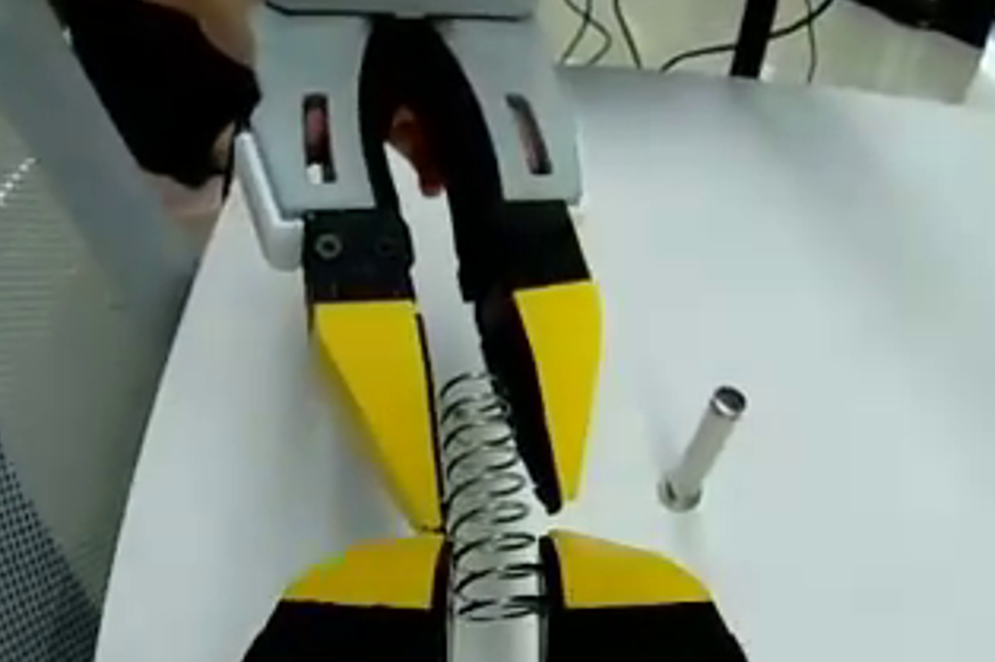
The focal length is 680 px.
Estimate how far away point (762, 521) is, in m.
0.23
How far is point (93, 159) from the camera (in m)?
0.28
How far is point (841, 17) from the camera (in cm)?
383.0
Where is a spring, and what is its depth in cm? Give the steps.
Pixel: (486, 483)
Opposite edges: (444, 501), (529, 491)
Size in pixels = sqrt((529 - 444)**2 + (501 - 491)**2) = 86 px
Real size ~ 1.7 cm
Distance from the camera = focal length * real size / size in pixels = 680 * 1.7 / 86 = 13.4 cm
